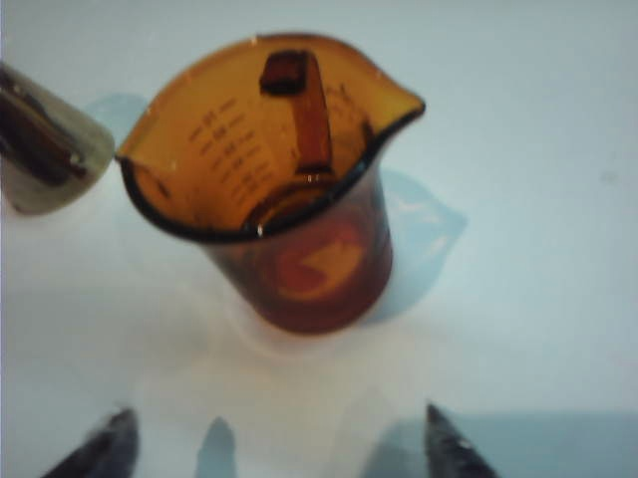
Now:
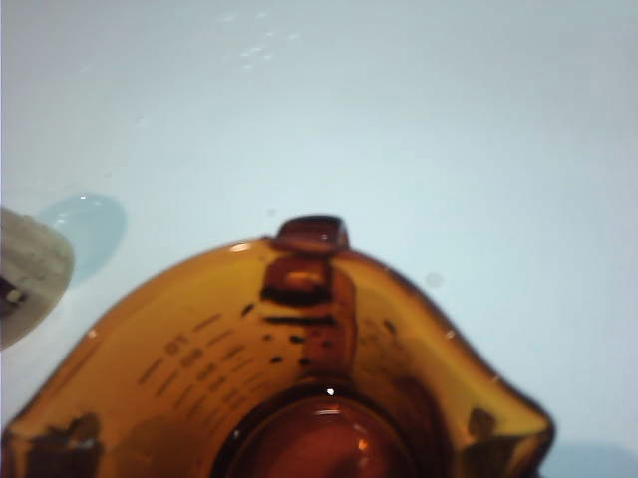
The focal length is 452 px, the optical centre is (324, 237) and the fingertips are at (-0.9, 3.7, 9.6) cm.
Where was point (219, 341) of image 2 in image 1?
[237, 123]
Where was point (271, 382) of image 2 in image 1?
[274, 174]
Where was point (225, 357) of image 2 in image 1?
[241, 139]
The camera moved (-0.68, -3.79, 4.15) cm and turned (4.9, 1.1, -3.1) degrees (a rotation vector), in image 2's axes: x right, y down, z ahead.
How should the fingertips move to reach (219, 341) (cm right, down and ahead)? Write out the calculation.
In image 1: (237, 123)
Lens distortion: small
Without the rotation = (237, 123) rotated by (-4.9, -1.1, 3.1) degrees = (235, 158)
Shift in y = 158 - 341 = -183 px
Pixels from centre = 158 - 237 = -79 px
Depth = (focal length * move down - pixels from centre * move ahead) / shift = (452 * (-3.79) - (-79) * 4.15) / (-183) = (-1713.08 - (-327.85)) / (-183) = -1385.23 / (-183) = 7.6 cm
Right of the camera = (x - centre x) * depth / focal length = (219 - 324) * 7.6 / 452 = -1.8 cm
Down from the camera = (y - centre y) * depth / focal length = (341 - 237) * 7.6 / 452 = 1.7 cm
From the fingertips = (right, down, depth) - fingertips = (-1.8, 1.7, 7.6) - (-0.9, 3.7, 9.6) = (-0.9, -2.0, -2.0) cm
If I closed now, would that point be between the fingertips? no
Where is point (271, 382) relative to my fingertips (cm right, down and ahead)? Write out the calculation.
In image 1: (274, 174)
Lens distortion: small
Without the rotation = (274, 174) rotated by (-4.9, -1.1, 3.1) degrees = (268, 210)
Shift in y = 210 - 382 = -172 px
Pixels from centre = 210 - 237 = -27 px
Depth = (focal length * move down - pixels from centre * move ahead) / shift = (452 * (-3.79) - (-27) * 4.15) / (-172) = (-1713.08 - (-112.05)) / (-172) = -1601.03 / (-172) = 9.3 cm
Right of the camera = (x - centre x) * depth / focal length = (271 - 324) * 9.3 / 452 = -1.1 cm
Down from the camera = (y - centre y) * depth / focal length = (382 - 237) * 9.3 / 452 = 3.0 cm
From the fingertips = (right, down, depth) - fingertips = (-1.1, 3.0, 9.3) - (-0.9, 3.7, 9.6) = (-0.2, -0.7, -0.3) cm
If I closed now, would that point be between the fingertips? yes
